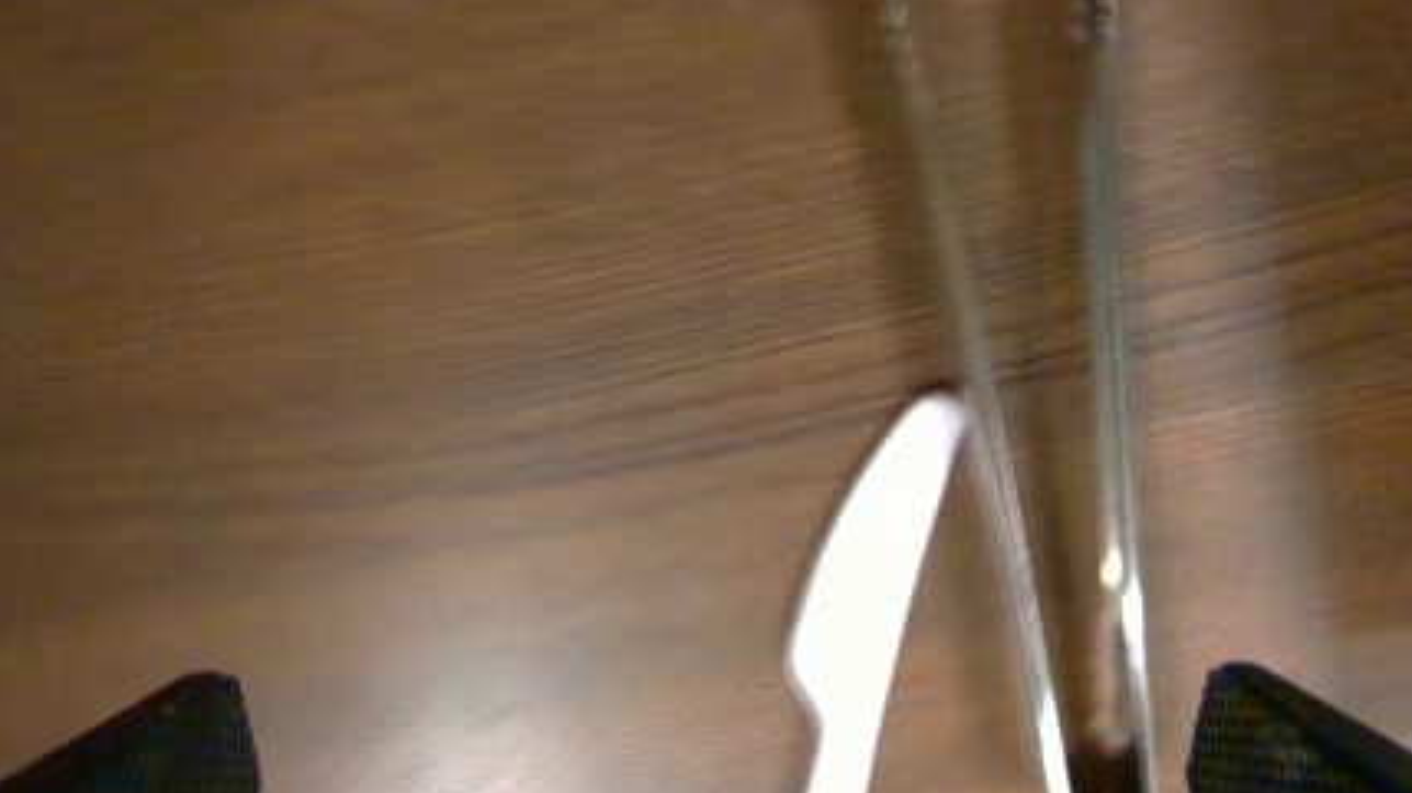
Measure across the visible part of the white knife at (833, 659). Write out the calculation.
Actual span ≈ 2.3 cm
Edges: (792, 650), (888, 672)
Span in pixels = √((888 - 792)² + (672 - 650)²) = 98 px
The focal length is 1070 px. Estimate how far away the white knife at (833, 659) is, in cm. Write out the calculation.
Distance = focal length · actual span / span in pixels = 1070 · 2.3 / 98 = 25.1 cm
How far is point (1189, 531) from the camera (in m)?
0.233
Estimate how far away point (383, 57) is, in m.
0.213
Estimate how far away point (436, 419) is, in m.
0.237
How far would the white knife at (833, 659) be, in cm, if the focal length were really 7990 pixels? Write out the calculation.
Distance = focal length · actual span / span in pixels = 7990 · 2.3 / 98 = 187.5 cm
